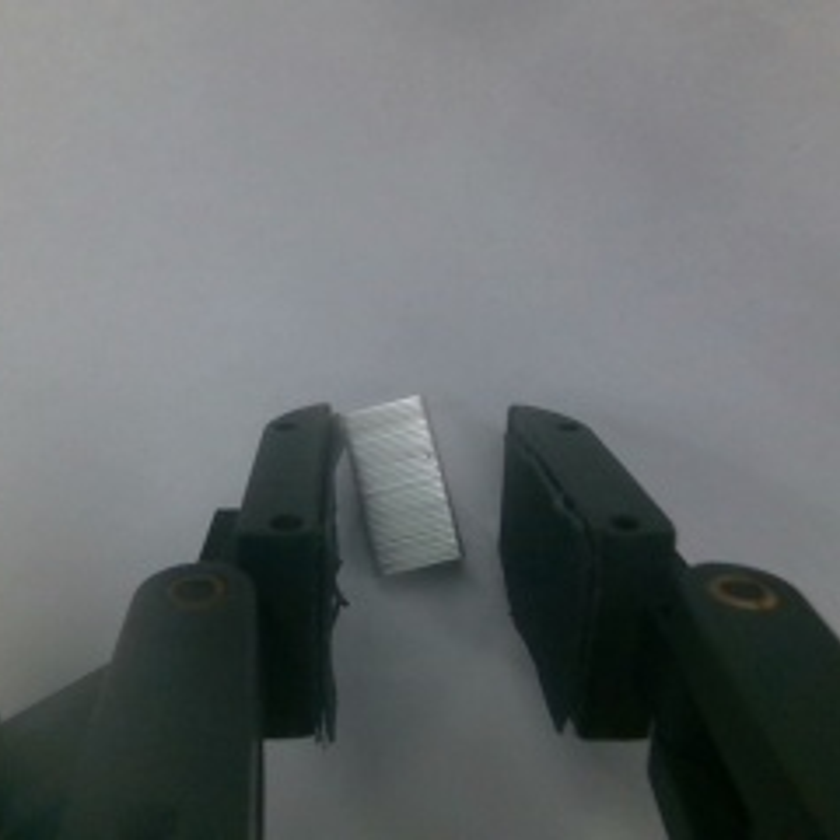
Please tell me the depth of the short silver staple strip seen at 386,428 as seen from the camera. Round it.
0.12 m.

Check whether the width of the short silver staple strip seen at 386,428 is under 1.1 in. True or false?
True.

